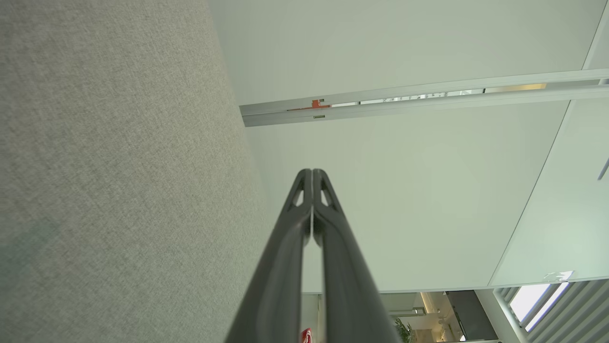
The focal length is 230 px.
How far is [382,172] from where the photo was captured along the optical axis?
0.815 m

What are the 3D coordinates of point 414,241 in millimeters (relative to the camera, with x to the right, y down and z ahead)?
(465, 325, 974)

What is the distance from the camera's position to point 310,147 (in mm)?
785

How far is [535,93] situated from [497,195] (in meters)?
0.375

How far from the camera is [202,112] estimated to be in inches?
10.76

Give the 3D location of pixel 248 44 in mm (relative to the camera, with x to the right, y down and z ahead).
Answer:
(-152, -332, 635)

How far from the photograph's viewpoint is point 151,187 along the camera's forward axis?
0.189m

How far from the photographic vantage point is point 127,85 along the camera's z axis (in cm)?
17.4

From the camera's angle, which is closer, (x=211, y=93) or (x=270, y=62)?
(x=211, y=93)

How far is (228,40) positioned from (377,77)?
1.402ft

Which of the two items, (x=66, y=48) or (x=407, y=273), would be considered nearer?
(x=66, y=48)

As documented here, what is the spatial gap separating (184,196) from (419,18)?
2.204 feet

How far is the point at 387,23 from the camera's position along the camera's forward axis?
1.928ft

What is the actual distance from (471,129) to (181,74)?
2.666ft

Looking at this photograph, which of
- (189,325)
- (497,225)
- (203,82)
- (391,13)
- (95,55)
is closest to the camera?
(95,55)

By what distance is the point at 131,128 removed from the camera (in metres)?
0.175

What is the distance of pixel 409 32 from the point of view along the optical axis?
0.593 meters

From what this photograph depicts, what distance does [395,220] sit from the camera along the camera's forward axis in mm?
921

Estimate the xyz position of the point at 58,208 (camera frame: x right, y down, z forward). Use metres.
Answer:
(-0.139, 0.025, 0.125)

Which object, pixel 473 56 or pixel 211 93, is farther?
pixel 473 56

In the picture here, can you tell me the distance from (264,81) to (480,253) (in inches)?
43.59

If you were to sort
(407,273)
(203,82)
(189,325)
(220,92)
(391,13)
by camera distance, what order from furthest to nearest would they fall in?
(407,273) > (391,13) > (220,92) > (203,82) > (189,325)

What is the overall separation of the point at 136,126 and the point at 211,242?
150 mm
